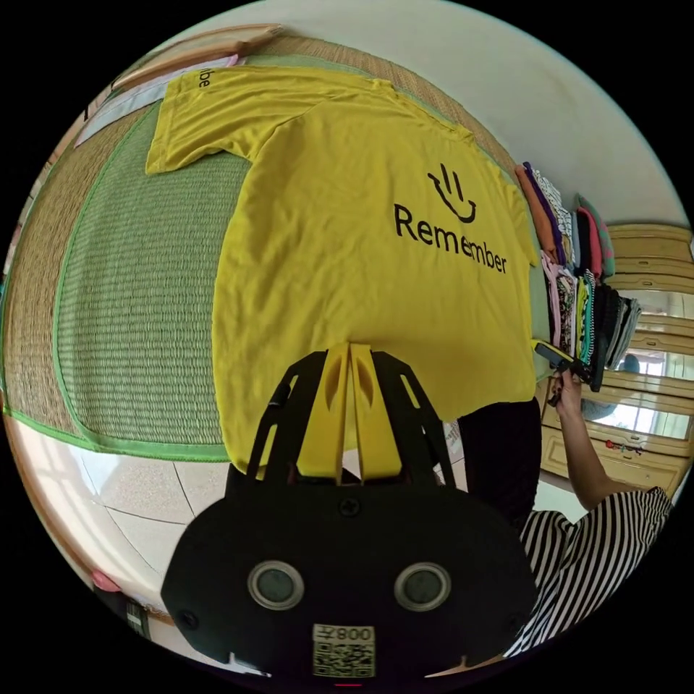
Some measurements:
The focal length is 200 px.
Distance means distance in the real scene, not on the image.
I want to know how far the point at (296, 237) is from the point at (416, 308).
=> 22 centimetres
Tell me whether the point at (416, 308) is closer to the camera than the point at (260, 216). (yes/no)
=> No
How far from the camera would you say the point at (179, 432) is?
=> 19 centimetres
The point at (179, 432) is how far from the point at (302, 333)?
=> 21 centimetres
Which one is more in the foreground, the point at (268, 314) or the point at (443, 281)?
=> The point at (268, 314)
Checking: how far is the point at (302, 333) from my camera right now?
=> 25 centimetres
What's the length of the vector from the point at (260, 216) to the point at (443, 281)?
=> 34 centimetres
